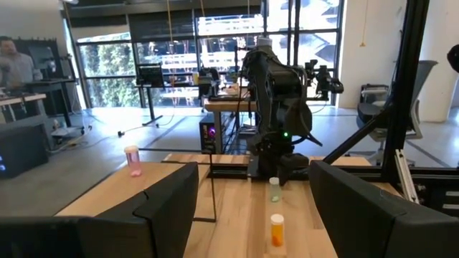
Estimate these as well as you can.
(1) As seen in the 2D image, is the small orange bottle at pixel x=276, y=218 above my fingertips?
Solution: no
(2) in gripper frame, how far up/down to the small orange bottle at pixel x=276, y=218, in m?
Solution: down by 0.271
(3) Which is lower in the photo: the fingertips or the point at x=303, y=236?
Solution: the point at x=303, y=236
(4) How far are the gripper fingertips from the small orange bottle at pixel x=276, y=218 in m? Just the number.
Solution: 0.402
